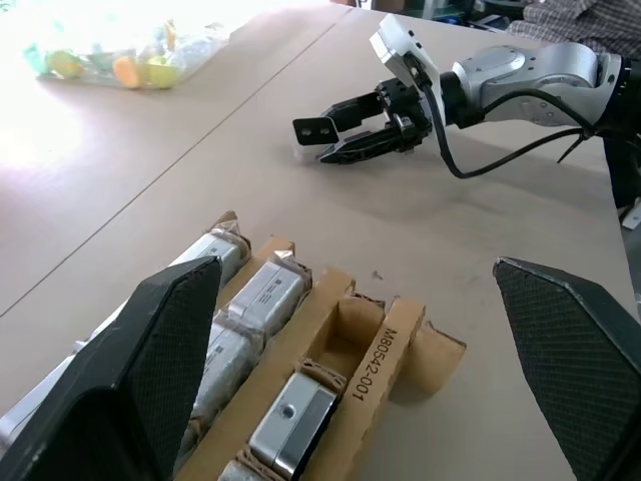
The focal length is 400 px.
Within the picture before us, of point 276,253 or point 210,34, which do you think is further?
point 210,34

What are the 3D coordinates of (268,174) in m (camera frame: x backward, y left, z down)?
(-0.368, 0.050, -0.064)

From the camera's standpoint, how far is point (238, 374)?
0.18m

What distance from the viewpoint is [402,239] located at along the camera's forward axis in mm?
313

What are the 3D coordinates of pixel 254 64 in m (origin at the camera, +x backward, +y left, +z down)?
(-0.528, 0.091, -0.241)

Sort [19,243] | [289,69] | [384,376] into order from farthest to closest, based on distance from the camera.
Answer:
[289,69] → [19,243] → [384,376]

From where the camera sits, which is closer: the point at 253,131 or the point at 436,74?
the point at 436,74

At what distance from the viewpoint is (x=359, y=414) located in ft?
0.60

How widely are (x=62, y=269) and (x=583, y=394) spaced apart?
0.31 meters

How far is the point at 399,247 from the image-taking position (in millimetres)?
307

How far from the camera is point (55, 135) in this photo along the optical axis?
0.40 meters

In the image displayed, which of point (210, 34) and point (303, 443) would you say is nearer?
point (303, 443)

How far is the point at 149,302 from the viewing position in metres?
0.07

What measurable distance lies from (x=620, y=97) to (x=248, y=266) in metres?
0.31

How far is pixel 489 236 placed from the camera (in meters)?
0.32

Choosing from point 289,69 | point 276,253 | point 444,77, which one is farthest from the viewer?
point 289,69

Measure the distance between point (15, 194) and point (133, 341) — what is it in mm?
361

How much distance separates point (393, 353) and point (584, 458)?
0.13m

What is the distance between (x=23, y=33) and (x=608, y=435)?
0.65 meters

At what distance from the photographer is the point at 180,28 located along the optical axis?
0.50 meters

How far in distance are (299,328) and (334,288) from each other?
0.03 meters

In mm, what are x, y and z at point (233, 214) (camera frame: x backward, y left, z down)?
(-263, 59, -19)

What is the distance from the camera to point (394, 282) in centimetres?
28.1
